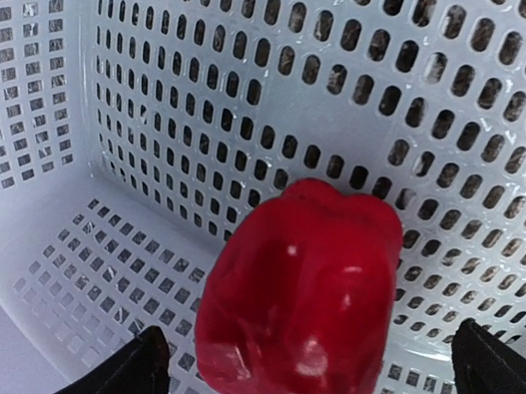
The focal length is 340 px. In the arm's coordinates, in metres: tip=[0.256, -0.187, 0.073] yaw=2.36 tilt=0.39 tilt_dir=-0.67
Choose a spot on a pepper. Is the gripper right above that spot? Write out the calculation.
Pepper: pixel (295, 308)
Where the gripper would land: (312, 347)
Gap right in the picture ≈ -0.005 m
Gap up in the picture ≈ 0.016 m
Picture right, in the arm's axes = (cos(yaw), sin(yaw)) = (cos(2.36), sin(2.36)) = (-0.710, 0.704)
Picture up, in the arm's axes = (-sin(yaw), cos(yaw)) = (-0.704, -0.710)
Move = gap right × picture right + gap up × picture up = -0.005 × (-0.710, 0.704) + 0.016 × (-0.704, -0.710) = (-0.008, -0.015) m
New position = tip + move = (0.256, -0.187) + (-0.008, -0.015) = (0.248, -0.202) m
Distance to move = √((-0.008)² + (-0.015)²) = 0.017 m
Lined up (within 0.02 m)? 0.017 < 0.02, so yes
